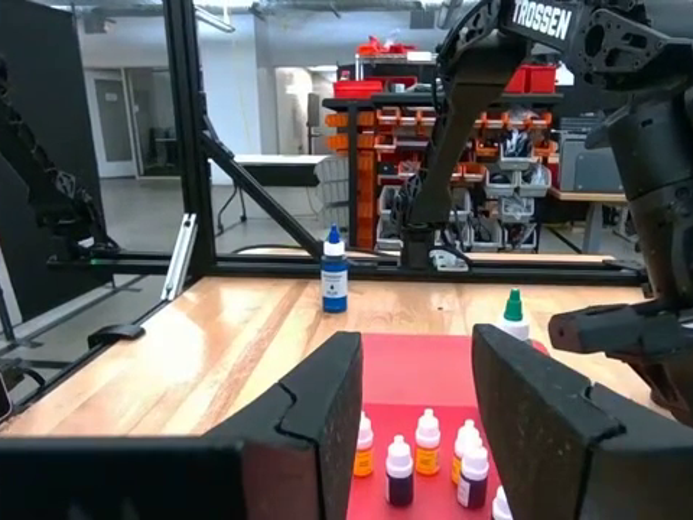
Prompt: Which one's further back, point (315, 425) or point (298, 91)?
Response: I think point (298, 91).

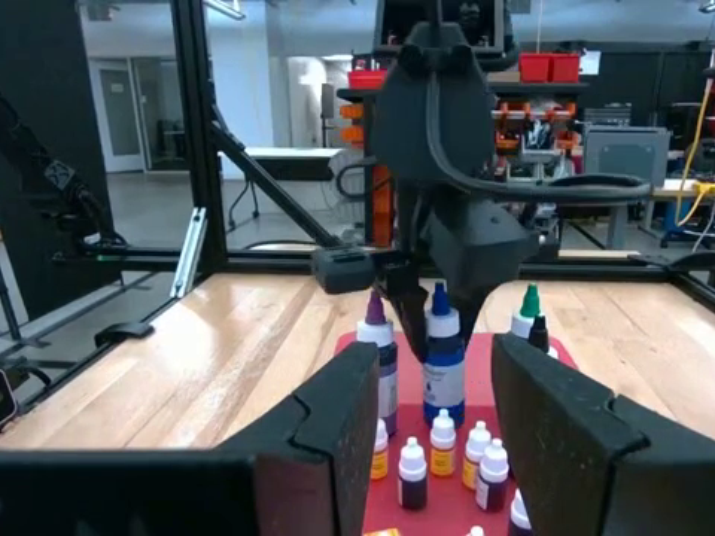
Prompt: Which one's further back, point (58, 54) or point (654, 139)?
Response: I think point (58, 54).

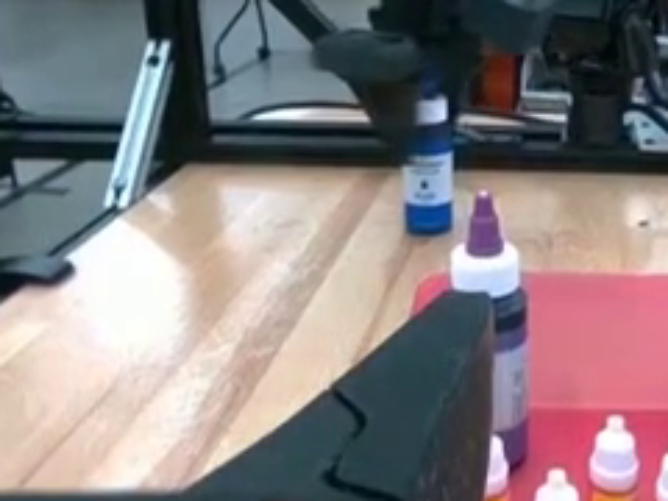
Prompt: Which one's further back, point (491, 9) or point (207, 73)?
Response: I think point (207, 73).

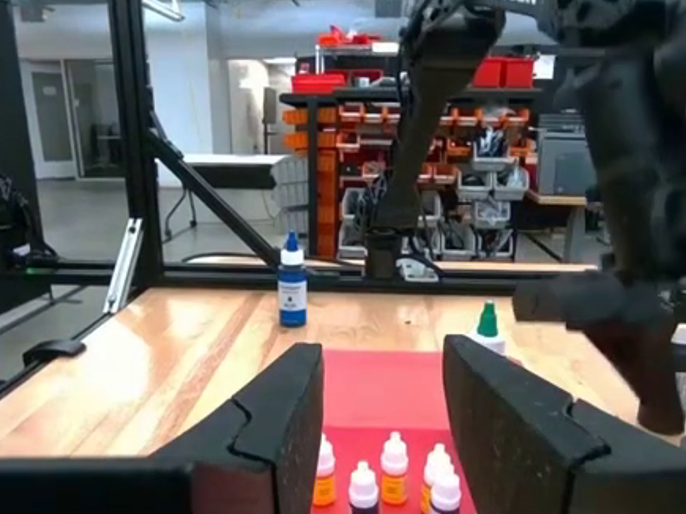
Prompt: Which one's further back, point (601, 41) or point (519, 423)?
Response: I think point (601, 41).

